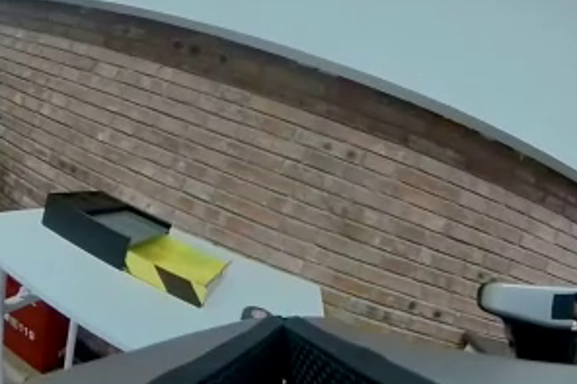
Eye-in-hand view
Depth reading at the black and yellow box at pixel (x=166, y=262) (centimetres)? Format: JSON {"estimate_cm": 69}
